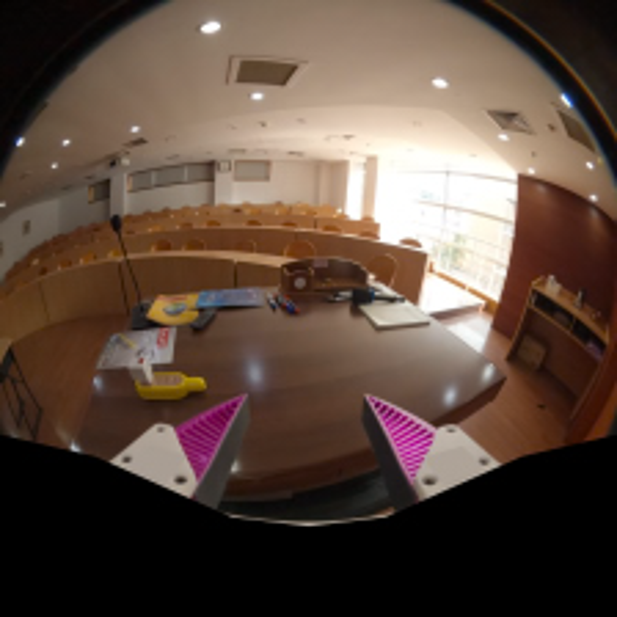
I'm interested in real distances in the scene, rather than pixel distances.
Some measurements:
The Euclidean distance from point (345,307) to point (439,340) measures 0.40 m.
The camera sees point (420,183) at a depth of 4.73 m.
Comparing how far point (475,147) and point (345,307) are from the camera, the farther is point (475,147).
